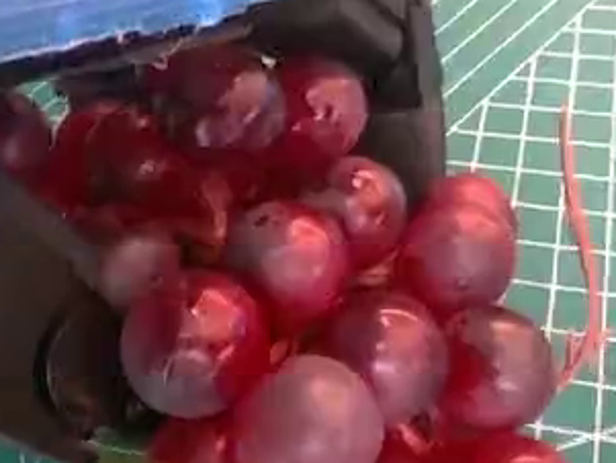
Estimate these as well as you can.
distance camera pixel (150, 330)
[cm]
10 cm
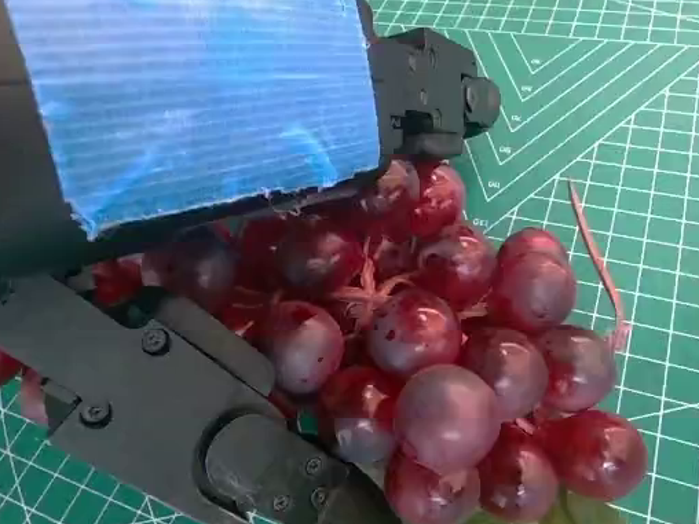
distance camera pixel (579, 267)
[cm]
15 cm
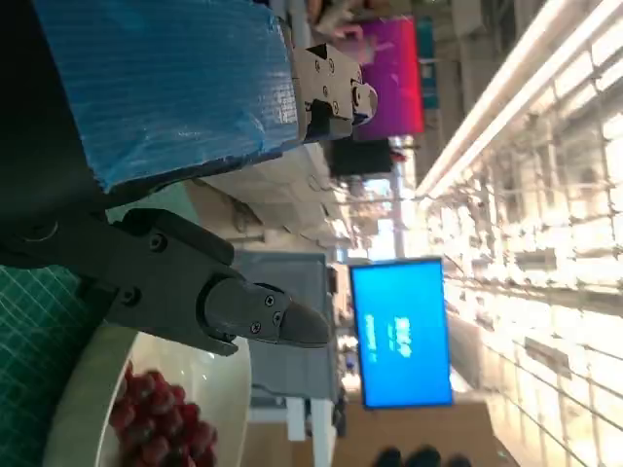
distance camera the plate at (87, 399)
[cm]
22 cm
